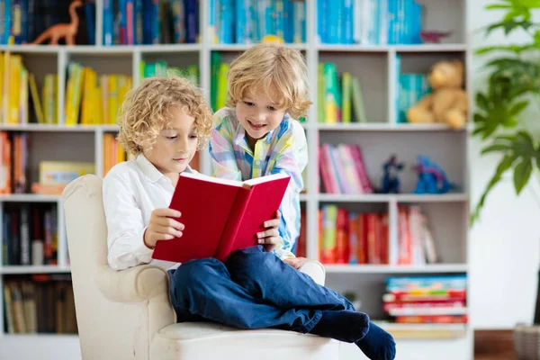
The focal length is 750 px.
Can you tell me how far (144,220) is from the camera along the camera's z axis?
1.90m

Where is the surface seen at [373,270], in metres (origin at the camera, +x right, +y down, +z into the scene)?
(0.47, 0.41, 3.41)

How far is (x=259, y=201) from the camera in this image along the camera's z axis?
1.71 metres

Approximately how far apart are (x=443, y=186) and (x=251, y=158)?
1.53 meters

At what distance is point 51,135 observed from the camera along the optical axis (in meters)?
3.66

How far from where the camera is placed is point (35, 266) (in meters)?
3.42

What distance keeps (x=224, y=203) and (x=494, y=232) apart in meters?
2.34

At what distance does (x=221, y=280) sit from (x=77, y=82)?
81.7 inches

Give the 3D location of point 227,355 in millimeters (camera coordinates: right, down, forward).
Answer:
(-95, 393, 1668)

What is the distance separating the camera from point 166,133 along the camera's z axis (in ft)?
6.19

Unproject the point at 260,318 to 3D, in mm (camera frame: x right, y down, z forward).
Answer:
(-21, 311, 1681)

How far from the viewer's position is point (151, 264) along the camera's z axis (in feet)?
6.08

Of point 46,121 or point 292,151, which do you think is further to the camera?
point 46,121

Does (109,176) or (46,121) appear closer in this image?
(109,176)

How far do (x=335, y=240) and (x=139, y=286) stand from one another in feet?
6.02

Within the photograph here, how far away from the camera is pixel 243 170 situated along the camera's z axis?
228 cm

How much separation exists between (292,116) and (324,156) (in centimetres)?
126

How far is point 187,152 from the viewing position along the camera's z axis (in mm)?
1917

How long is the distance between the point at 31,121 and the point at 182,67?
771 mm

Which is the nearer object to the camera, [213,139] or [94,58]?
[213,139]

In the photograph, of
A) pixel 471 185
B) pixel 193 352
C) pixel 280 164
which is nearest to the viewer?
pixel 193 352

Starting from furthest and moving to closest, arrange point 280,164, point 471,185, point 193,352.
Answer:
point 471,185 → point 280,164 → point 193,352

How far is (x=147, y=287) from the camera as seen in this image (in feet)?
5.70
